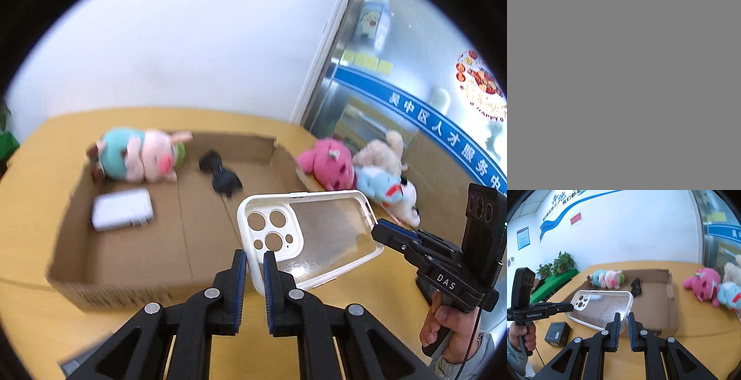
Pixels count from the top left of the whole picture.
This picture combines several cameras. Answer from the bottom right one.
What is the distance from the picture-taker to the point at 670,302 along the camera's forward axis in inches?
11.81

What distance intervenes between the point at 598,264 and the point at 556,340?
1.014 meters

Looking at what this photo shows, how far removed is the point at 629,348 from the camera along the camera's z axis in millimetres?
222

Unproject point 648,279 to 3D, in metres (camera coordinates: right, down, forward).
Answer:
(0.136, -0.065, 0.476)

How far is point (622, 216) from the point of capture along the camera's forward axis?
655mm

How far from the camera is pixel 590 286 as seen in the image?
495mm

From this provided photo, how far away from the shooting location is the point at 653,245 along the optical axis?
748 mm

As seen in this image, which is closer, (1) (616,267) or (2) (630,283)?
(2) (630,283)

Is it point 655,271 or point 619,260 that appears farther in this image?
point 619,260

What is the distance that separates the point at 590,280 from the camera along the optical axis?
492 millimetres

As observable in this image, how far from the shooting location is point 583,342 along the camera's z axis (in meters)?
0.063

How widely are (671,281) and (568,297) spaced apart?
1.513ft

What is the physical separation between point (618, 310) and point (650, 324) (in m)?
0.174

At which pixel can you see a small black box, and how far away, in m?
(557, 334), 0.235 m

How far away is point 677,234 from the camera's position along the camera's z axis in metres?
0.599

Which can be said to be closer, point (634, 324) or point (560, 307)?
point (634, 324)

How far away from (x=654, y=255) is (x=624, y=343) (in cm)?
82.3

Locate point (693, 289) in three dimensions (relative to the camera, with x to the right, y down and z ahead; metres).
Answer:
(0.316, -0.010, 0.318)
